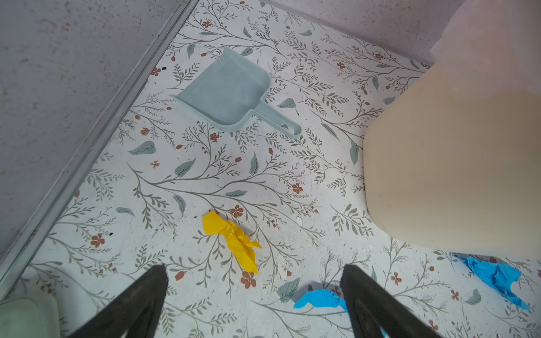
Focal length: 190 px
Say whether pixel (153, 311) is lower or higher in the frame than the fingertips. Pixel (153, 311) is lower in the frame.
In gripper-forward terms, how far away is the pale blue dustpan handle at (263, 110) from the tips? About 9.6in along the axis.
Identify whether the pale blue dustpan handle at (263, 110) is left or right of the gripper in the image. It's right for the pale blue dustpan handle at (263, 110).
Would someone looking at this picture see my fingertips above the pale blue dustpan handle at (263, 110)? No.
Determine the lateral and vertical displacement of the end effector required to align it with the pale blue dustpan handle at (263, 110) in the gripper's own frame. In the tool frame, pointing the fingers straight at the pale blue dustpan handle at (263, 110) calls for a shift of 0.7in right and 1.2in up.
